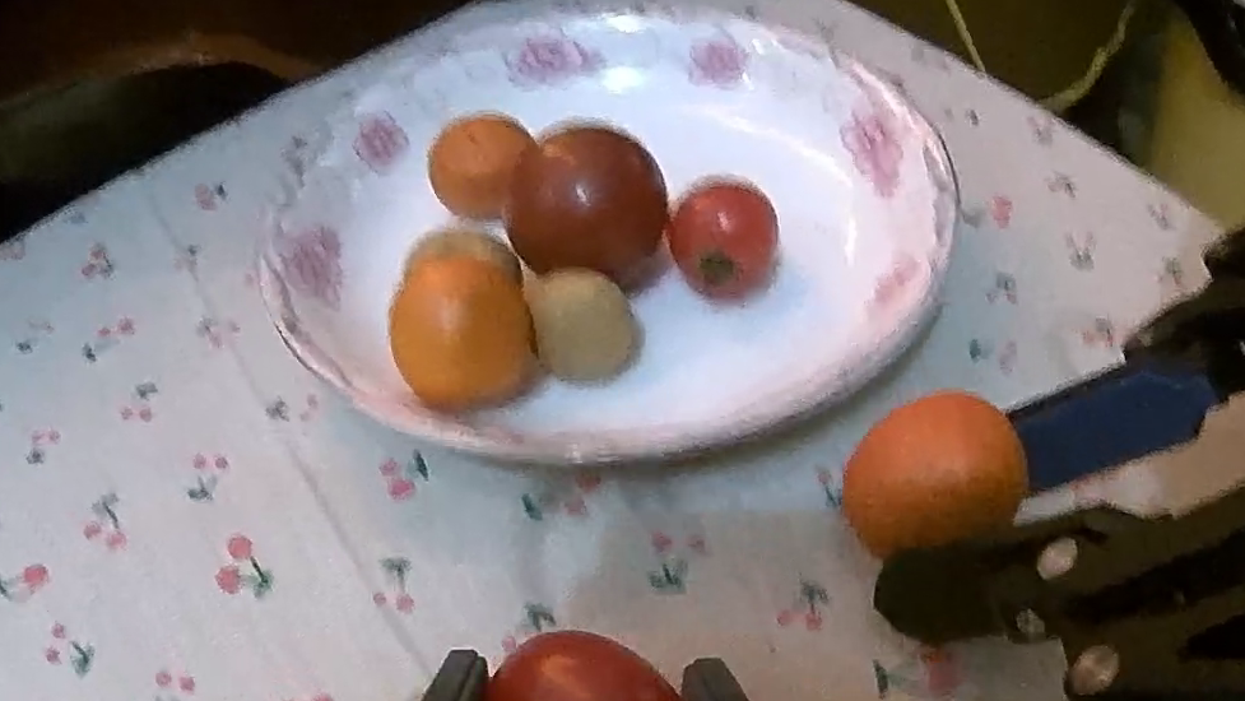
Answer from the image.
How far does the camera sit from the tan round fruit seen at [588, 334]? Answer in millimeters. 216 mm
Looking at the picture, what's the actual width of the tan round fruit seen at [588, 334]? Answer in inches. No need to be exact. 1 in
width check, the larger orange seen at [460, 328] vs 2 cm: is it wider Yes
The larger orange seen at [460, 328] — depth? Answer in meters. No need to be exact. 0.20 m
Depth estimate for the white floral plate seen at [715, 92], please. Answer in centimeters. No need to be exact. 28 cm
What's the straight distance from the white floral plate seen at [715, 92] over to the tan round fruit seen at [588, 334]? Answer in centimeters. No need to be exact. 12 cm
